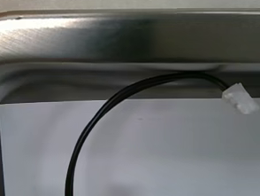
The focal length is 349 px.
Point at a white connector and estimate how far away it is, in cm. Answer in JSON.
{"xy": [238, 99], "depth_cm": 11.2}
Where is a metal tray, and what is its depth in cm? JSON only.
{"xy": [116, 34], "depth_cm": 8.1}
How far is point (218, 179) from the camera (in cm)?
11.7
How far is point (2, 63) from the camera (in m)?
0.084
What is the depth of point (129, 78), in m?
0.108
